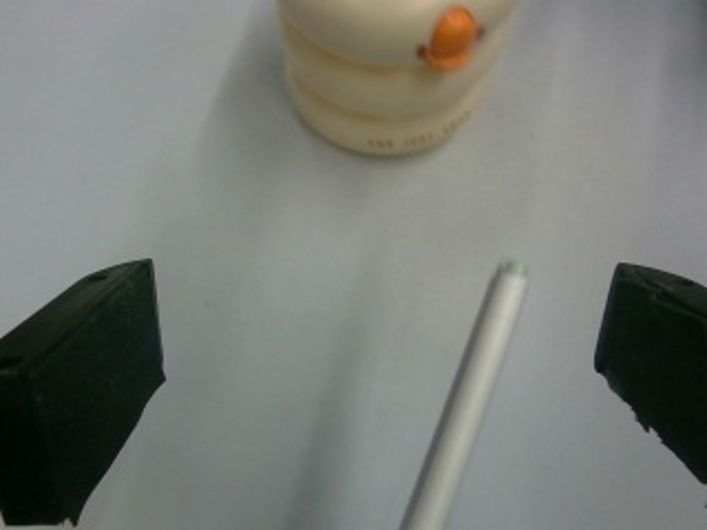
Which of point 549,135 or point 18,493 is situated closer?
point 18,493

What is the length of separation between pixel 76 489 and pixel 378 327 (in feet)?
0.560

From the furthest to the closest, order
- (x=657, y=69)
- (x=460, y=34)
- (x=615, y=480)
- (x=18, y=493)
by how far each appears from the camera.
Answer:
(x=657, y=69), (x=615, y=480), (x=460, y=34), (x=18, y=493)

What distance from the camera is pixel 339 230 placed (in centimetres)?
24.4

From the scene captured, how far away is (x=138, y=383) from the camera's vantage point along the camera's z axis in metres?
0.082

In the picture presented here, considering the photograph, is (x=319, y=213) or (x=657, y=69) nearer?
(x=319, y=213)

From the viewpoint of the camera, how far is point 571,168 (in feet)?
0.834

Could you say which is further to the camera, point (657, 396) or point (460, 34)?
point (460, 34)

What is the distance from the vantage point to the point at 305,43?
19.0 centimetres

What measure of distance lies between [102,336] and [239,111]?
0.216m

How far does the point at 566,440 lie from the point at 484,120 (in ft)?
0.542

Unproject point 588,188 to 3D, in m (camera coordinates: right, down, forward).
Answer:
(0.121, -0.039, 0.251)

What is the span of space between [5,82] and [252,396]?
235 mm

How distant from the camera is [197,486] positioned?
0.208 meters

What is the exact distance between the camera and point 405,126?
223 mm

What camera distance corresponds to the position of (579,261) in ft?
0.786

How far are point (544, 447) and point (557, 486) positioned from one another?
17 mm

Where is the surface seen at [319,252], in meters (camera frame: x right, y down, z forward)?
(-0.017, -0.006, 0.241)

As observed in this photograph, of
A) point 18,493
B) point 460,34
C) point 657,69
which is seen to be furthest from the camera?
point 657,69

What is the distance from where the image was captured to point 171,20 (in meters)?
0.283

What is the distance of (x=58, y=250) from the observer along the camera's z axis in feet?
0.788

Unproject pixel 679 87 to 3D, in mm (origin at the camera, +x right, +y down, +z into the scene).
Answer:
(178, -98, 269)

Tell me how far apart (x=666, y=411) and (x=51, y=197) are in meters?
0.278
